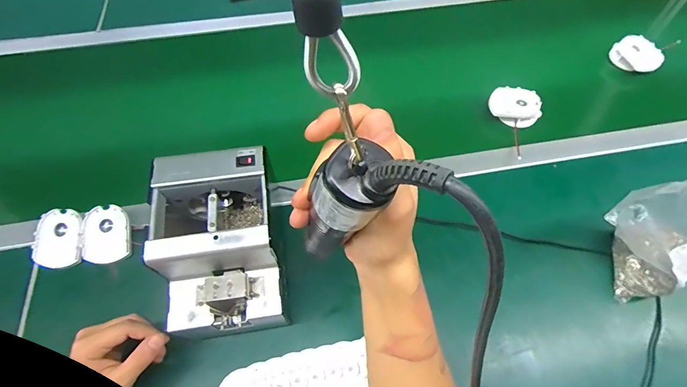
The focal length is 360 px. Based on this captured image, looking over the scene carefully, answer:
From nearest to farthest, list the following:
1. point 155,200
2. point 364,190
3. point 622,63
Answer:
point 364,190 → point 155,200 → point 622,63

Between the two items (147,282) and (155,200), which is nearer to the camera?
(155,200)

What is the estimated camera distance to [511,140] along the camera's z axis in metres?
0.631

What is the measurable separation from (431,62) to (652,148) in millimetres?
421

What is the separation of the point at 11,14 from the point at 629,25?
1697 millimetres

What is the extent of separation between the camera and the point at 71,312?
0.474m

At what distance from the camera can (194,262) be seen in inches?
14.75

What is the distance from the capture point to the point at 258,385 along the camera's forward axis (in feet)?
1.357

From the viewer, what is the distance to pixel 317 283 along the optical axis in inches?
19.04

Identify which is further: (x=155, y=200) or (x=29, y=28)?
(x=29, y=28)

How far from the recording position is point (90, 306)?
48.1 cm

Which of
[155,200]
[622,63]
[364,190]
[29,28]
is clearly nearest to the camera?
[364,190]

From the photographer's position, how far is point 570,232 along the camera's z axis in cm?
53.4

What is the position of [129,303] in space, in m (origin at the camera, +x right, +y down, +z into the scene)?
(-0.286, 0.146, 0.487)

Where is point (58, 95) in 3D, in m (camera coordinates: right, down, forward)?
(-0.555, -0.191, 0.710)

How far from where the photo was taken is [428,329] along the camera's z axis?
29.4 cm

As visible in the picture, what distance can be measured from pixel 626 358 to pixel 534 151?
1.040ft

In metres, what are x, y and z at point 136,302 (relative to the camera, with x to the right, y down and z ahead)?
(-0.276, 0.146, 0.488)

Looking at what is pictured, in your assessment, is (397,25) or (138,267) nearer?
(138,267)

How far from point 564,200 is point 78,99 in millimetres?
895

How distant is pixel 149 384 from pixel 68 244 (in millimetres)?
218

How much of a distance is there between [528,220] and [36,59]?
977 mm

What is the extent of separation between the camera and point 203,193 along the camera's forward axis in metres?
0.411
